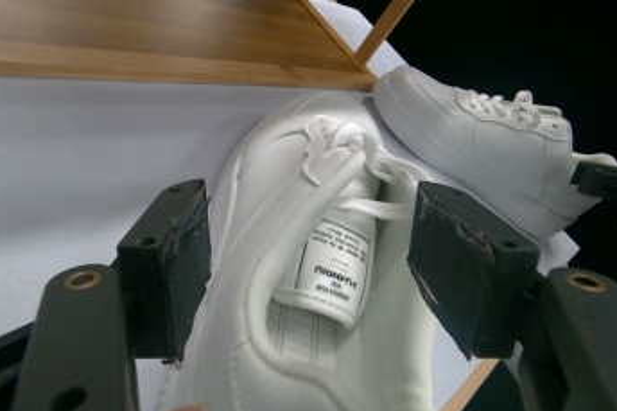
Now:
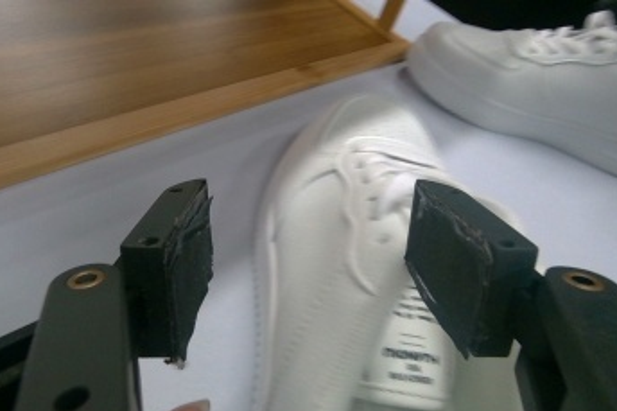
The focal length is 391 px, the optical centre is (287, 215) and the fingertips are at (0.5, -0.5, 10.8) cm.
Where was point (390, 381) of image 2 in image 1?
[316, 291]
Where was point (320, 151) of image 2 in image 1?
[291, 119]
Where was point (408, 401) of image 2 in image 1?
[326, 309]
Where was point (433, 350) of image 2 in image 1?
[353, 276]
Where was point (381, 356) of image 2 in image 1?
[313, 270]
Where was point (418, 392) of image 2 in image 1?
[337, 303]
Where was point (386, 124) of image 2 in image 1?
[349, 116]
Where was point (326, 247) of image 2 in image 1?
[283, 181]
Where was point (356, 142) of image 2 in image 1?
[323, 117]
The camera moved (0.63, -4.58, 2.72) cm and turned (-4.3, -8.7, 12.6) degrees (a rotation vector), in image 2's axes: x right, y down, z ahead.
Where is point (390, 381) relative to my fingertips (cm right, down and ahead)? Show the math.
Match in image 1: (316, 291)
Lens distortion: small
Corrected for the turn = (316, 291) rotated by (4.3, 8.7, -12.6) degrees = (389, 248)
Parallax in y = 248 - 381 = -133 px
Pixels from centre = 248 - 215 = 33 px
Depth = (focal length * move down - pixels from centre * move ahead) / parallax = (391 * (-4.58) - 33 * 2.72) / (-133) = (-1790.78 - 89.76) / (-133) = -1880.54 / (-133) = 14.1 cm
Right of the camera = (x - centre x) * depth / focal length = (390 - 287) * 14.1 / 391 = 3.7 cm
Down from the camera = (y - centre y) * depth / focal length = (381 - 215) * 14.1 / 391 = 6.0 cm
From the fingertips = (right, down, depth) - fingertips = (3.7, 6.0, 14.1) - (0.5, -0.5, 10.8) = (3.2, 6.5, 3.3) cm
Between the fingers? no
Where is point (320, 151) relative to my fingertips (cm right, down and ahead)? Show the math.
Match in image 1: (291, 119)
Lens distortion: small
Corrected for the turn = (291, 119) rotated by (4.3, 8.7, -12.6) degrees = (326, 81)
Parallax in y = 81 - 151 = -70 px
Pixels from centre = 81 - 215 = -134 px
Depth = (focal length * move down - pixels from centre * move ahead) / parallax = (391 * (-4.58) - (-134) * 2.72) / (-70) = (-1790.78 - (-364.48)) / (-70) = -1426.3 / (-70) = 20.4 cm
Right of the camera = (x - centre x) * depth / focal length = (320 - 287) * 20.4 / 391 = 1.7 cm
Down from the camera = (y - centre y) * depth / focal length = (151 - 215) * 20.4 / 391 = -3.3 cm
From the fingertips = (right, down, depth) - fingertips = (1.7, -3.3, 20.4) - (0.5, -0.5, 10.8) = (1.2, -2.8, 9.6) cm
Between the fingers? no
